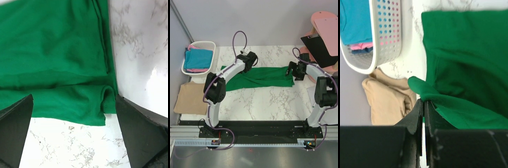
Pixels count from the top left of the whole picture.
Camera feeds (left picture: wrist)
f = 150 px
> Check whether the green t-shirt near column 43, row 56 sits less than 5 cm away from the jaw tips. Write 1 for yes and 0 for no.
0
